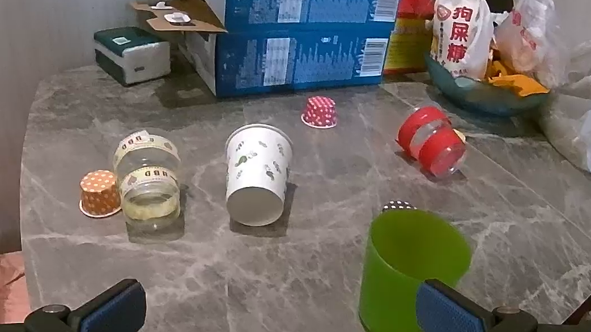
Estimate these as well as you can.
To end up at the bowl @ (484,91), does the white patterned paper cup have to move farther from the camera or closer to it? Farther.
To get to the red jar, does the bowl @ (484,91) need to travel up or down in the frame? Down.
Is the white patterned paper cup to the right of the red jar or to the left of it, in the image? Left.
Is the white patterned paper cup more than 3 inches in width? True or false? False.
